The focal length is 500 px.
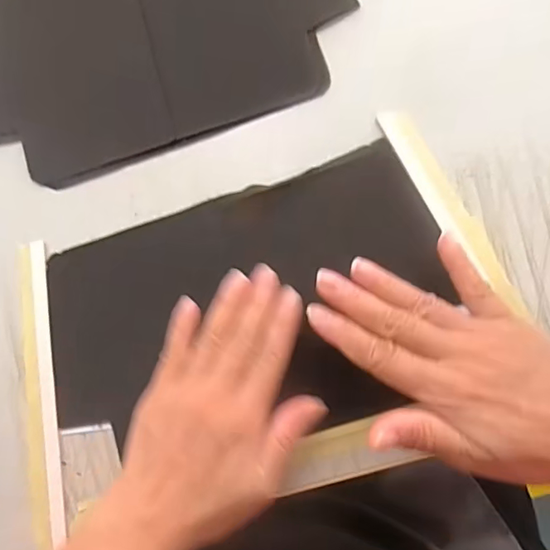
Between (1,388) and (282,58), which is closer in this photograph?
(1,388)

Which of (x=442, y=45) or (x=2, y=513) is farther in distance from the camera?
(x=442, y=45)

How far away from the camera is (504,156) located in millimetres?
359

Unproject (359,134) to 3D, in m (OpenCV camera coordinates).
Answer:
(0.056, -0.091, 0.367)

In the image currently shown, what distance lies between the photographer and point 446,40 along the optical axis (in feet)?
1.24

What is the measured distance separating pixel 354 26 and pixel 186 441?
306 mm

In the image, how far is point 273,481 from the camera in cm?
27.4

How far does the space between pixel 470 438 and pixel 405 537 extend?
197 mm

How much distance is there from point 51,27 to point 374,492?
1.502 ft

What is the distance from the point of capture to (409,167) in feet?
1.18

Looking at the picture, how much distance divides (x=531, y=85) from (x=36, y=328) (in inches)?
14.55

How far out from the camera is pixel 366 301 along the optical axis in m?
0.29

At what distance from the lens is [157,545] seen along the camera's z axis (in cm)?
24.5

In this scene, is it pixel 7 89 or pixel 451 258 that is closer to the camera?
pixel 451 258

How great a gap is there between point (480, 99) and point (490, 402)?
8.34 inches

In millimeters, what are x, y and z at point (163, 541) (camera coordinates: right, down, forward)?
(-60, 145, 247)

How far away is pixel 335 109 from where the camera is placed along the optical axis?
37.3 cm

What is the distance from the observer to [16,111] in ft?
1.25

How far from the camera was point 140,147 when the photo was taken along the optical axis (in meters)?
0.37

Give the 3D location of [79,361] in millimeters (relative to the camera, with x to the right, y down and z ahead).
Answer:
(-136, 62, 333)

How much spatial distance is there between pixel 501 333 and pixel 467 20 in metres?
0.22
